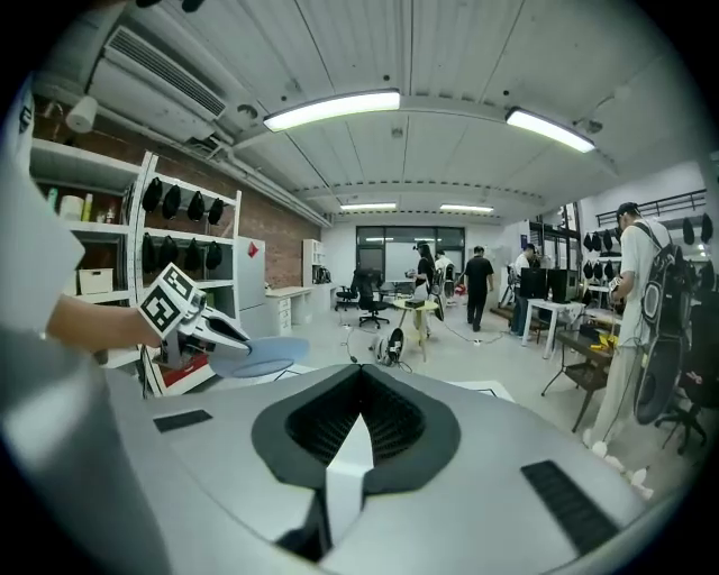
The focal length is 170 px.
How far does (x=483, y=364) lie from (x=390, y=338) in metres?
1.285

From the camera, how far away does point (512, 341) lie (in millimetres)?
2224

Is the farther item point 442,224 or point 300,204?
point 442,224

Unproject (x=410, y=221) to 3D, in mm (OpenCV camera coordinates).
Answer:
(1479, -1759, 4815)

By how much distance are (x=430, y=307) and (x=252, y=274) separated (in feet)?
7.455

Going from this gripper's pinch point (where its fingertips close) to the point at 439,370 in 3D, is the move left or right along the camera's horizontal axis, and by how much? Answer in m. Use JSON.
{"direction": "right", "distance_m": 0.947}

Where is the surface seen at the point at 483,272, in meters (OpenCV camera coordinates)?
(2.314, -0.160, 2.811)

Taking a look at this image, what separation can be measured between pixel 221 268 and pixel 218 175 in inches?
57.70

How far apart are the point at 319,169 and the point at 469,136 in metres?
2.424

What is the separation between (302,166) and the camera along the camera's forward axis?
8.461 ft

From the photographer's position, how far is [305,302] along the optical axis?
3.447 meters

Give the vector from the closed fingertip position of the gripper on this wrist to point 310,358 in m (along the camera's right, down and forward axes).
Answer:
(-0.659, 0.983, 1.991)

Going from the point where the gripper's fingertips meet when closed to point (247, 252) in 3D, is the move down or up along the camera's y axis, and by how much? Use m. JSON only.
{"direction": "up", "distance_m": 0.400}

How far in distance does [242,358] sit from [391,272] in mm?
4988

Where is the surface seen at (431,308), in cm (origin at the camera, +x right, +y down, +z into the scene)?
(88.5, 34.2, 201.8)

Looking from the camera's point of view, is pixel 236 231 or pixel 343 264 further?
pixel 343 264

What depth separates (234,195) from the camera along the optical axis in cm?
214.6

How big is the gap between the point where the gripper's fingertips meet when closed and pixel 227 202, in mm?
2078

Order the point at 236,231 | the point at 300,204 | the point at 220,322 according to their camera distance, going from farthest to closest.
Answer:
the point at 300,204
the point at 236,231
the point at 220,322

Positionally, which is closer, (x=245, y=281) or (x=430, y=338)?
(x=245, y=281)

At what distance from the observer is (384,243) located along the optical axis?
4.986m

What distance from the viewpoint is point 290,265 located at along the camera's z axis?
3829 mm

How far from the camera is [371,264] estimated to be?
507.8cm

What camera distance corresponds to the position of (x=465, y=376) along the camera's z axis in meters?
1.605

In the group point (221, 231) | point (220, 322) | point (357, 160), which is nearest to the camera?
point (220, 322)

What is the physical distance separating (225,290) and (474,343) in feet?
11.740

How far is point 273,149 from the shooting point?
202.7 cm
